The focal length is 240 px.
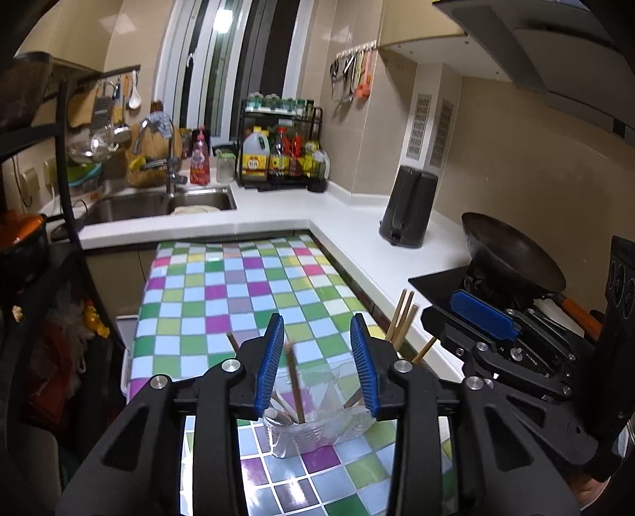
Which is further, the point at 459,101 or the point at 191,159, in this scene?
the point at 191,159

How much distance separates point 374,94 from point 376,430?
1.015 meters

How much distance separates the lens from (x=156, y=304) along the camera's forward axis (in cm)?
43.0

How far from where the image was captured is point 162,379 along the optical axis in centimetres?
6.3

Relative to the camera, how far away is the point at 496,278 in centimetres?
43.4

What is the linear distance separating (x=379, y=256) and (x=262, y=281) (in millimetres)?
320

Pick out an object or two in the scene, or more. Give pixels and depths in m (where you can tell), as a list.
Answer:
- checkered tablecloth [222, 302]: 0.483 m
- clear plastic utensil holder [310, 437]
- metal spoon [278, 417]: 0.169 m

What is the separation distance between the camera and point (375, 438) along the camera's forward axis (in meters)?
0.280

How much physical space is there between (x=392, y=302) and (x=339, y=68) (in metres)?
1.054

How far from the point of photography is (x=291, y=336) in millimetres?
441

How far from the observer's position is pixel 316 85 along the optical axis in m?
1.077

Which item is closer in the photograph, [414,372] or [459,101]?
[414,372]

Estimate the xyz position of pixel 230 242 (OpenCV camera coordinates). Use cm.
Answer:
(-26.4, -4.8, 70.8)

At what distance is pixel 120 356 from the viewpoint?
66.8 centimetres

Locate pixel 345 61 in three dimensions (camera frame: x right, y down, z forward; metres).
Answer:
(0.125, -0.890, 0.835)

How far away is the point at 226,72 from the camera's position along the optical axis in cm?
93.7

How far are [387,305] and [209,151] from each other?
1.097m
